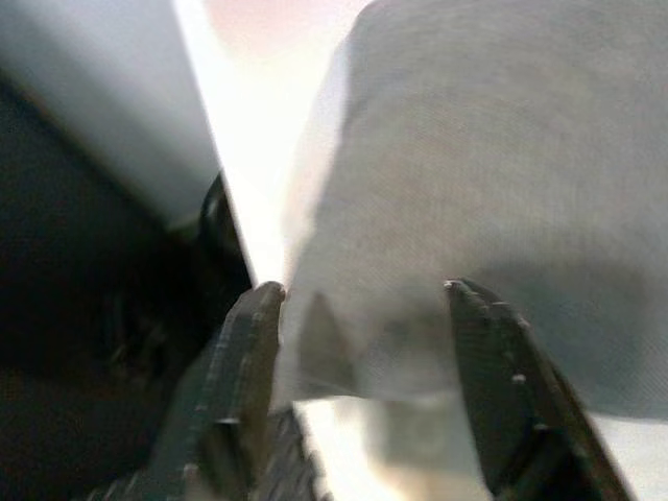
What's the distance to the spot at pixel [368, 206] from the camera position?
5.6 in
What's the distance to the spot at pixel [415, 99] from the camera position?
6.4 in
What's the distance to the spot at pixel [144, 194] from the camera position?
33.2 in
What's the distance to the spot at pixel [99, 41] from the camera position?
20.1 in
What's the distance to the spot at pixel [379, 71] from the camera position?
7.2 in
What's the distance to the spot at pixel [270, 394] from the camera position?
3.4 in
